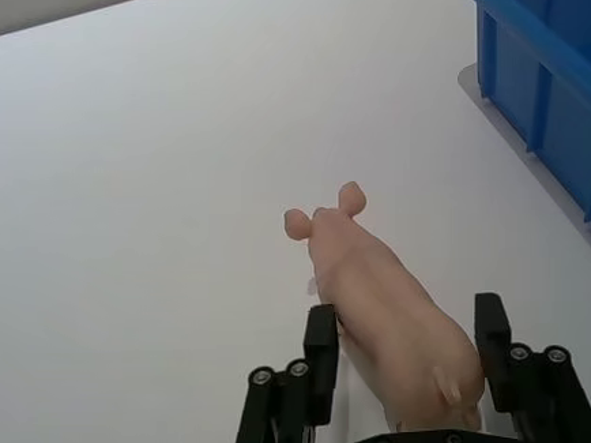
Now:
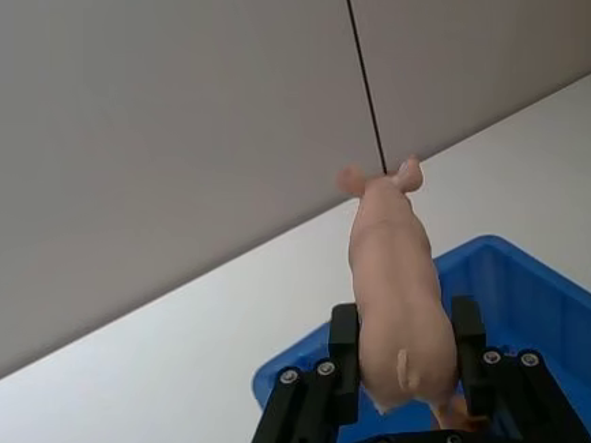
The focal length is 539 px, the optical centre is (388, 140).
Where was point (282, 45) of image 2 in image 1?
out of view
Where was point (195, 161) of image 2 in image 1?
out of view
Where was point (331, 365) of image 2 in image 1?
on the gripper
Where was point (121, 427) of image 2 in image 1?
[284, 36]
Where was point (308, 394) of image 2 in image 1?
on the gripper
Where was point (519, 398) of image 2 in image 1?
on the gripper
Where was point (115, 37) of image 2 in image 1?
out of view
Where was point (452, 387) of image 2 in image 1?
on the gripper
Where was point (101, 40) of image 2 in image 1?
out of view
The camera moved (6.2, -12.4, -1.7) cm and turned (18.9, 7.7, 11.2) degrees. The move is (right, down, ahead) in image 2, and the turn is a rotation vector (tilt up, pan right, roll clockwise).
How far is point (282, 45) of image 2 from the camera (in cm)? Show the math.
Same point in image 1: out of view, so can't triangulate
Depth ~ 48.4 cm
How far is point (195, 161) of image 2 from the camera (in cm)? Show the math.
Same point in image 1: out of view, so can't triangulate
Depth ~ 46.3 cm
